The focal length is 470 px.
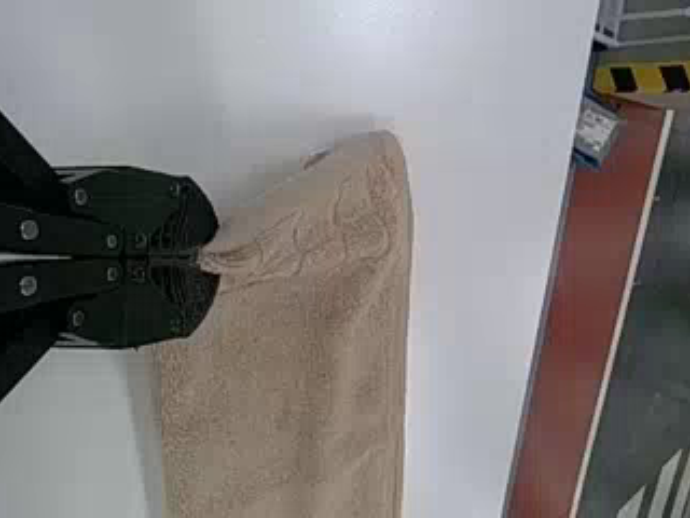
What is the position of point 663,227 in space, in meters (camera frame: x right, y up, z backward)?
(1.988, 0.196, -2.767)

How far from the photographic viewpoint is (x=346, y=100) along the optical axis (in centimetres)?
26.6

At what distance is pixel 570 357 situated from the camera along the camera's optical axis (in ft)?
7.953

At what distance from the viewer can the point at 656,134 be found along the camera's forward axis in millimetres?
2387

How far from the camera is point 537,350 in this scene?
218.6 centimetres

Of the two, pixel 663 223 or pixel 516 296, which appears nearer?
pixel 516 296

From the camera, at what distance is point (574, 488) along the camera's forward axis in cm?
296.7

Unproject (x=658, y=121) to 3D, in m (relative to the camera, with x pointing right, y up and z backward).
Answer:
(1.675, 0.732, -2.359)

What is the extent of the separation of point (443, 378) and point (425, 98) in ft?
0.731

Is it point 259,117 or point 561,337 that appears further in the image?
point 561,337

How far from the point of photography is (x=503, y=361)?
1.408 ft

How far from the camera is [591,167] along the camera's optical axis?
1865mm

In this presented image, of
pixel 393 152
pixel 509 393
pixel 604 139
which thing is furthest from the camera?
pixel 604 139

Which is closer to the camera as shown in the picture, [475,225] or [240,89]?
[240,89]

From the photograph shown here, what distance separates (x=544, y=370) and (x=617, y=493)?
220.8 centimetres

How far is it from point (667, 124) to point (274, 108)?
9.532ft

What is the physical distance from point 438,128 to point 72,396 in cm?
26.3

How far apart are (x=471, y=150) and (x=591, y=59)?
1897 mm

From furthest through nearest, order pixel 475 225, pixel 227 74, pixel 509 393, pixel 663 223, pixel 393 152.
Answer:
pixel 663 223
pixel 509 393
pixel 475 225
pixel 393 152
pixel 227 74

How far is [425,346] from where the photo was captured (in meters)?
0.361

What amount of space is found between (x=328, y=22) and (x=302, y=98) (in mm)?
42

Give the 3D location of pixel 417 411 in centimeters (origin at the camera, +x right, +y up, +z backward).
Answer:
(5.9, -12.3, -37.6)

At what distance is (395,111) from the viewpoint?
0.940 ft
